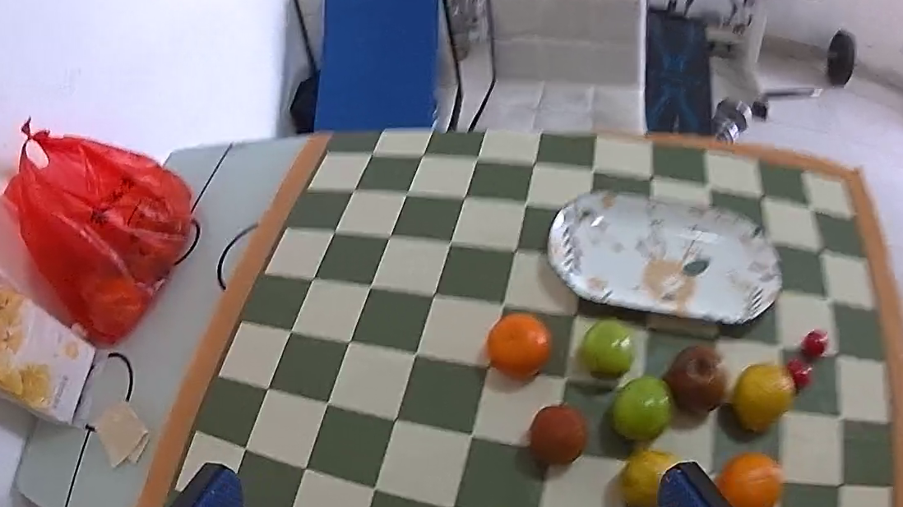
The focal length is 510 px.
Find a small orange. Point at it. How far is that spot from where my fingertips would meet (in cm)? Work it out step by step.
Where the fingertips would meet: pixel (448, 449), depth ≈ 13.1 cm
Small orange: pixel (516, 340), depth ≈ 48.6 cm
Ahead = object depth - fingertip depth = 48.6 - 13.1 = 35.5 cm
Right of the fingertips ≈ 6.6 cm
Down from the fingertips ≈ -1.3 cm
Straight-line distance = √(ahead² + right² + down²) = √(35.5² + 6.6² + (-1.3)²) = 36.1 cm
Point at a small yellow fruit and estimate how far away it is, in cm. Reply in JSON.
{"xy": [640, 477], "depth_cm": 39.5}
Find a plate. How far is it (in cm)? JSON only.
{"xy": [653, 255], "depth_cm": 55.1}
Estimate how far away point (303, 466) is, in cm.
50.0
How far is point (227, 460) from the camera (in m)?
0.515
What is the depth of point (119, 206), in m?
0.581
